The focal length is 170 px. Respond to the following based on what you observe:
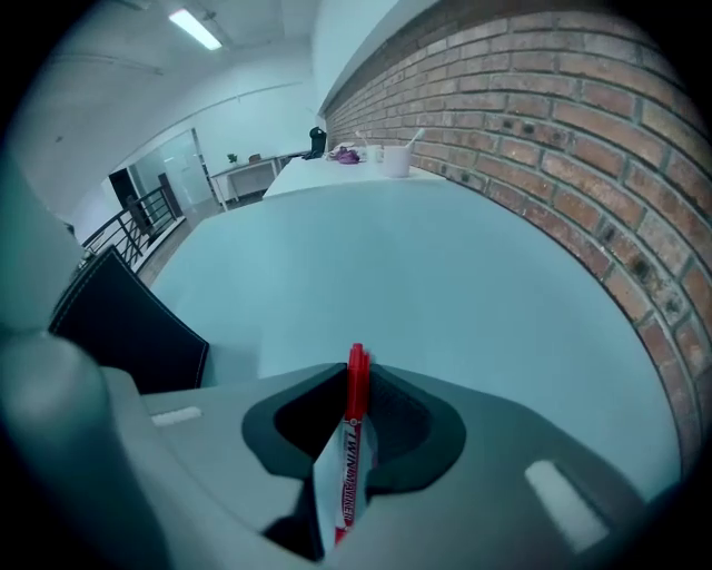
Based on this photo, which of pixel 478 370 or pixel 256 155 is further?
pixel 256 155

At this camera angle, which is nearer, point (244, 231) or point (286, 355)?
point (286, 355)

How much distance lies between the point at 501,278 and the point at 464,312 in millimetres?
81

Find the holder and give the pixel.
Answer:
(122, 324)

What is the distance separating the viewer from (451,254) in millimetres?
194

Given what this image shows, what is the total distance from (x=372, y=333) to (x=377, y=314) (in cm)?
1.9

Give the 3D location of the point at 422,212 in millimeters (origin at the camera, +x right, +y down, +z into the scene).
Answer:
(116, -133, 283)

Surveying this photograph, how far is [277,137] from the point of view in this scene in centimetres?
228.6

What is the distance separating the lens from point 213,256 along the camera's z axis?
225 millimetres

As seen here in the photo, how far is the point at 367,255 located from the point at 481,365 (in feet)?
0.519

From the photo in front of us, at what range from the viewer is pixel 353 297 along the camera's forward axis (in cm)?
15.5

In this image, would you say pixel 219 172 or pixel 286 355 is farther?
pixel 219 172

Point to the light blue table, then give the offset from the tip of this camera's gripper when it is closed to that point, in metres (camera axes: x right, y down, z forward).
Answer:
(445,267), offset (0.106, -0.072, 0.072)

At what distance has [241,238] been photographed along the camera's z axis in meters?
0.254

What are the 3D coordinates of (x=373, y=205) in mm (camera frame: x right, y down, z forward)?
(29, -155, 311)

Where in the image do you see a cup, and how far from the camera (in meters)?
(395, 159), 0.429 meters

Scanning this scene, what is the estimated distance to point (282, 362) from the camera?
0.113 metres

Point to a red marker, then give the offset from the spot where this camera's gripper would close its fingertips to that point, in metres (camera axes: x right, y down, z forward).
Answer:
(353, 434), offset (0.004, 0.043, -0.019)

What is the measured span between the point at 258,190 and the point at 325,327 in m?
3.939

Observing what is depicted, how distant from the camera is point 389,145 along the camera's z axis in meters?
0.749

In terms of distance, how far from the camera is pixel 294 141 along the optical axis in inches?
95.34
